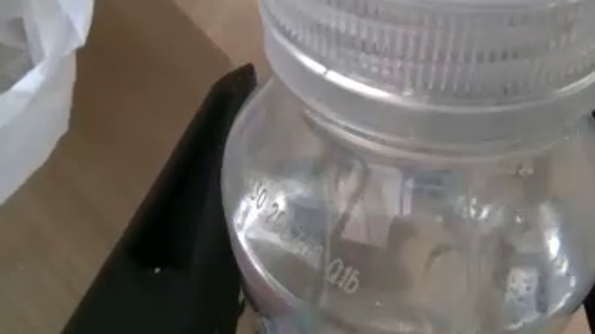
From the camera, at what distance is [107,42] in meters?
0.48

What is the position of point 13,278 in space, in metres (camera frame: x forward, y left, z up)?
(0.360, 0.162, -0.064)

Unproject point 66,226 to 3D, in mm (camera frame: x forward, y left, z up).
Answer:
(392, 146, -37)

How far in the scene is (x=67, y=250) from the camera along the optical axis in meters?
0.38

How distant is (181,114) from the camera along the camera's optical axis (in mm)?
481

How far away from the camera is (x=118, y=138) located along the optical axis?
1.454ft

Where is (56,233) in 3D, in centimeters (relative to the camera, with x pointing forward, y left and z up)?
(38.5, 14.9, -4.1)

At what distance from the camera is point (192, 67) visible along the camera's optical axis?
512 mm

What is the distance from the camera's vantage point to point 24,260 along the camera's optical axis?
0.37 m

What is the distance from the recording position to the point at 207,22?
1.727ft

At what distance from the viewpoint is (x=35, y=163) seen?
0.33 m

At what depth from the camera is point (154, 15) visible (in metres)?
0.52
